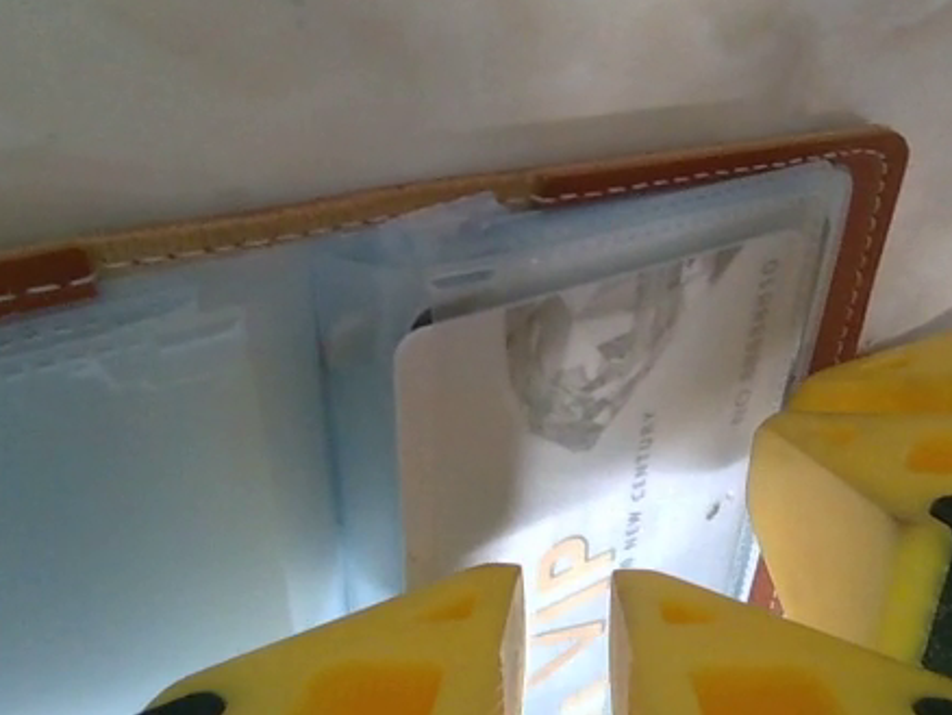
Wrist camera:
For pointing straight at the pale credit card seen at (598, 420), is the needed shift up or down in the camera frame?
Go up to aim at the pale credit card seen at (598, 420).
